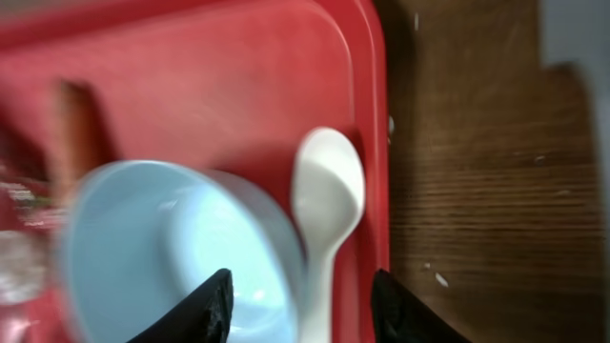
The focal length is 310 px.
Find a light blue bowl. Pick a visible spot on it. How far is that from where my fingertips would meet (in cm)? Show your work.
Where the fingertips would meet: pixel (301, 284), depth ≈ 9.5 cm
Light blue bowl: pixel (170, 223), depth ≈ 14.9 cm
Forward = object depth - fingertip depth = 14.9 - 9.5 = 5.4 cm
Right of the fingertips ≈ -6.3 cm
Down from the fingertips ≈ -0.9 cm
Straight-line distance = √(forward² + right² + down²) = √(5.4² + (-6.3)² + (-0.9)²) = 8.3 cm
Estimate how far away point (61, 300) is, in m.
0.208
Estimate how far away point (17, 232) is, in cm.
19.2
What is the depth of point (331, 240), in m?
0.125
